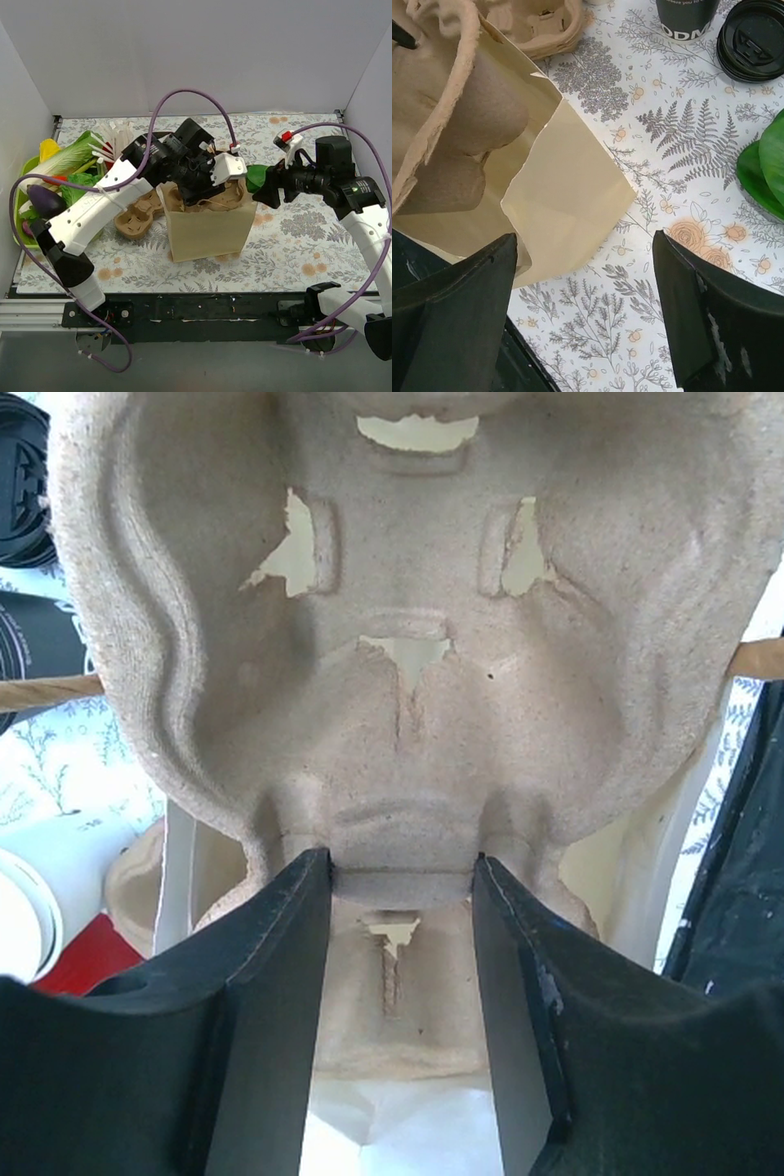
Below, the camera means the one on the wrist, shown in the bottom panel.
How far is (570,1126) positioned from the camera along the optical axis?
65 mm

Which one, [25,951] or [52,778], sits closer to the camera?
[25,951]

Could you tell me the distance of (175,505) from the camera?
0.095m

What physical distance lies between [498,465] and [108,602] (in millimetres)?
73

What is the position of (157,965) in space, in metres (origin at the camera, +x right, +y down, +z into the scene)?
(-0.030, 0.023, 0.082)

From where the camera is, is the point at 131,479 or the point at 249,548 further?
the point at 249,548

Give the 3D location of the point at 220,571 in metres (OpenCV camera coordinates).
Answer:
(-0.029, -0.035, 0.107)

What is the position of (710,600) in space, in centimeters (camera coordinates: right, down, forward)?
(5.0, -2.9, 9.8)

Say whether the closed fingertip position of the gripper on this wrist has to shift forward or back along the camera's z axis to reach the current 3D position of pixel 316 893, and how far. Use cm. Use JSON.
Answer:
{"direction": "back", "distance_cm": 2.7}

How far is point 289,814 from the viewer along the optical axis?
0.448 feet

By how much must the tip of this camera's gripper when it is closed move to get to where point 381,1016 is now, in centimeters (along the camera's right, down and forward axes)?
(-0.5, 4.5, 2.7)

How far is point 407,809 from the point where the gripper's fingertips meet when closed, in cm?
2.2

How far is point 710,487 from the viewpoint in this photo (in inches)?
3.61

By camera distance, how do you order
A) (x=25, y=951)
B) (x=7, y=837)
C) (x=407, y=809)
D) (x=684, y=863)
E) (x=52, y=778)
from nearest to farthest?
(x=407, y=809) → (x=25, y=951) → (x=7, y=837) → (x=684, y=863) → (x=52, y=778)

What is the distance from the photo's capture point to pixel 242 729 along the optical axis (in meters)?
0.127

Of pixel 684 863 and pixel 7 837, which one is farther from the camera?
pixel 684 863

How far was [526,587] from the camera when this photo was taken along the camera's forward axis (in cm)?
13.8

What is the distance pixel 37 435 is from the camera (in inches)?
14.44

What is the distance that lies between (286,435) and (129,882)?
340mm

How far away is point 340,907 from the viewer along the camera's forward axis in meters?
0.158

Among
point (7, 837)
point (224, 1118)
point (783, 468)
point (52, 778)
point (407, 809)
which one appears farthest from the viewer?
point (52, 778)

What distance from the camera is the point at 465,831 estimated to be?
0.441ft

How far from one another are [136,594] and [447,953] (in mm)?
124

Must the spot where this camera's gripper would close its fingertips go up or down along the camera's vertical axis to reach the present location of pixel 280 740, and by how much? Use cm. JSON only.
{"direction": "up", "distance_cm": 2.8}

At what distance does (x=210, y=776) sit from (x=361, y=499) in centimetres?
6.1

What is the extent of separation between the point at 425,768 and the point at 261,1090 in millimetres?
73
